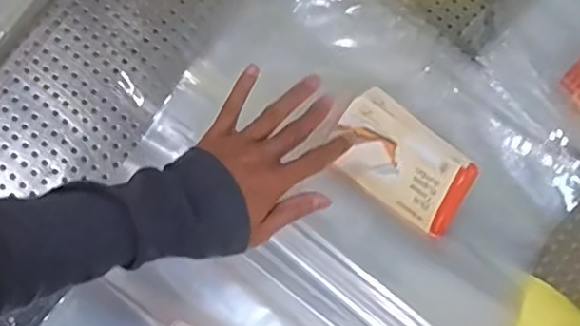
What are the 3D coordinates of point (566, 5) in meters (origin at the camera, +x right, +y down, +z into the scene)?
(0.276, -0.163, 0.732)

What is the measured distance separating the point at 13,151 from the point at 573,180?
52.4 cm

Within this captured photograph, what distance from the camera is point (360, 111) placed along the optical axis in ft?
2.012

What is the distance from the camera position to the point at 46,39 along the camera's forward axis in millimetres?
586

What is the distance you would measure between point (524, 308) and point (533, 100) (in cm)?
20.2

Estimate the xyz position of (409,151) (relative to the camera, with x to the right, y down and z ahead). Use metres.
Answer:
(0.104, -0.010, 0.617)

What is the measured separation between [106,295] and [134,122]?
0.556ft

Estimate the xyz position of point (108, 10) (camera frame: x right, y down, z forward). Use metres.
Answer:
(-0.184, -0.154, 0.613)

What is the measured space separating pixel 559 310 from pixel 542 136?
162mm

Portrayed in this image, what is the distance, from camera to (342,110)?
1.991ft

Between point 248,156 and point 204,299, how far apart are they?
0.524 ft

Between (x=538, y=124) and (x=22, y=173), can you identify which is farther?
(x=538, y=124)

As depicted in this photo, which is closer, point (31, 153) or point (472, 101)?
point (31, 153)

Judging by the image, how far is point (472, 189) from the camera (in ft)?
2.072

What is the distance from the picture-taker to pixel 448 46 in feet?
2.211

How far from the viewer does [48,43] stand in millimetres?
587

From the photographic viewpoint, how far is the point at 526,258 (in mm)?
623

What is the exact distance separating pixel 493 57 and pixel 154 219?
0.417 meters

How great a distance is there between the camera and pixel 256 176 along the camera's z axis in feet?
1.542

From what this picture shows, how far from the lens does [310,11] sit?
63.5cm

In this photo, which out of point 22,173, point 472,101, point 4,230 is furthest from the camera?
point 472,101

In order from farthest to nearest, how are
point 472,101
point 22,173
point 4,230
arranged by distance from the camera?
1. point 472,101
2. point 22,173
3. point 4,230
